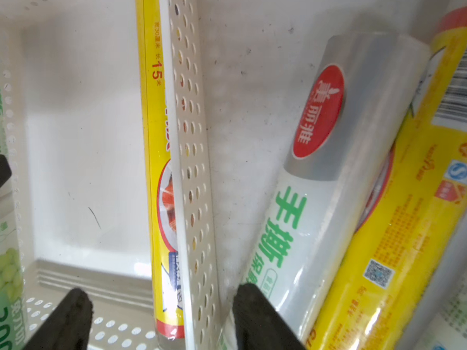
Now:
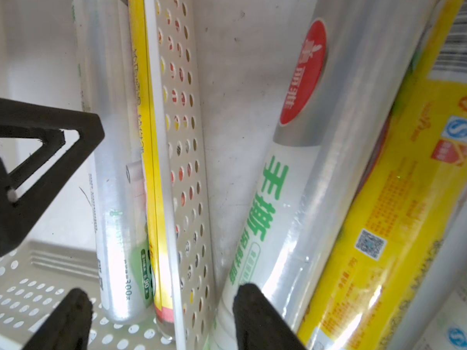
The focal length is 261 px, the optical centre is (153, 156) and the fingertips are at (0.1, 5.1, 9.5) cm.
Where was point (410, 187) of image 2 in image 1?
[416, 222]
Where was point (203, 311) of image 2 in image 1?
[209, 329]
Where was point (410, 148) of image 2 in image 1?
[416, 186]
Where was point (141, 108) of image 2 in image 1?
[151, 129]
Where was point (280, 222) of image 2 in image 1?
[297, 250]
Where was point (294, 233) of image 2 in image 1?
[304, 260]
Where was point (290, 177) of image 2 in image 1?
[309, 208]
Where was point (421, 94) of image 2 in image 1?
[426, 137]
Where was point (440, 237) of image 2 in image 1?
[435, 266]
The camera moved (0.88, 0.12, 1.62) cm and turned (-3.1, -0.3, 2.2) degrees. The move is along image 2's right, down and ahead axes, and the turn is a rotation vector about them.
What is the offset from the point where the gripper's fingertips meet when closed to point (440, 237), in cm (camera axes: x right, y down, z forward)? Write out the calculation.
In image 1: (435, 266)
Lens distortion: small
Without the rotation = (435, 266) rotated by (3.1, 0.3, -2.2) degrees = (436, 240)
Shift in x = 436 - 440 = -4 px, too small to triangulate
Depth: about 12.3 cm
Right of the camera: about 13.6 cm
Down from the camera: about 3.6 cm
From the fingertips = (right, down, depth) - fingertips = (13.6, 3.6, 12.3) - (0.1, 5.1, 9.5) = (13.5, -1.5, 2.8) cm
Is that point where the fingertips would close? no
